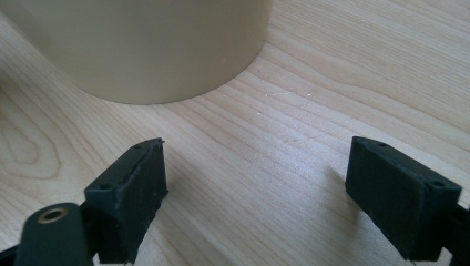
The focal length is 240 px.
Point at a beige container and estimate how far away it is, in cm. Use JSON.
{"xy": [142, 51], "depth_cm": 9.2}
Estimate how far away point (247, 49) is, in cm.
12.5
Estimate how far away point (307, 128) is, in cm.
11.6
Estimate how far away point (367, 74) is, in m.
0.133
